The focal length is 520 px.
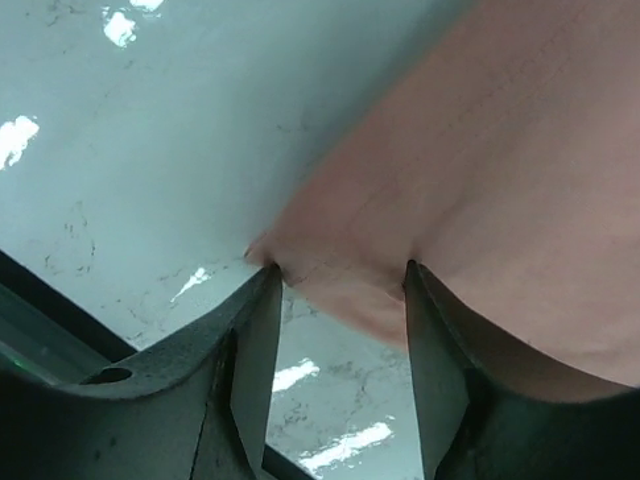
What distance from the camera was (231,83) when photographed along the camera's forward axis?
0.123 metres

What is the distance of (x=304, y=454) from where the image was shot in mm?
203

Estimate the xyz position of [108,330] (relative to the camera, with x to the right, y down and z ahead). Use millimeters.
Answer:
(-69, 29, 173)

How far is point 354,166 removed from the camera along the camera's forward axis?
5.24 inches

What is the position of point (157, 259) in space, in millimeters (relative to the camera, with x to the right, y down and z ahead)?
(-47, 5, 154)

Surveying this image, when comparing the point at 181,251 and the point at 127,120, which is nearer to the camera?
the point at 127,120

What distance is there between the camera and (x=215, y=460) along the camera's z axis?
8.2cm

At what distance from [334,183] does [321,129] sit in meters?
0.015

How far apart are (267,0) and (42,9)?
0.051 meters

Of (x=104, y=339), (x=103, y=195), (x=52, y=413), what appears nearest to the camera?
(x=52, y=413)

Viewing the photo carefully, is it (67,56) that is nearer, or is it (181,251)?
(67,56)

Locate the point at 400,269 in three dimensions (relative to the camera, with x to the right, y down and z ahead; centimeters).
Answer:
(2.4, 0.9, 15.1)

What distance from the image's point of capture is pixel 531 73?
117 mm

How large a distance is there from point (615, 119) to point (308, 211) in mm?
81

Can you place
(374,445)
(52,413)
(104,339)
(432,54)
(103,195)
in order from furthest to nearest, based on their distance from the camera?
1. (374,445)
2. (104,339)
3. (103,195)
4. (432,54)
5. (52,413)

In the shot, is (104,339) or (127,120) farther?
(104,339)

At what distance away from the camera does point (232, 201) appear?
5.56 inches

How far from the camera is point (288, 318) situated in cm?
16.4

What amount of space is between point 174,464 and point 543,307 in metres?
0.125

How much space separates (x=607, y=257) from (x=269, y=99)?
105 mm

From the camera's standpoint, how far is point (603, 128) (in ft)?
0.404

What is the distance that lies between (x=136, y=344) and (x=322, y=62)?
11.2cm

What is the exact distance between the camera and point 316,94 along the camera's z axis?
0.123 m
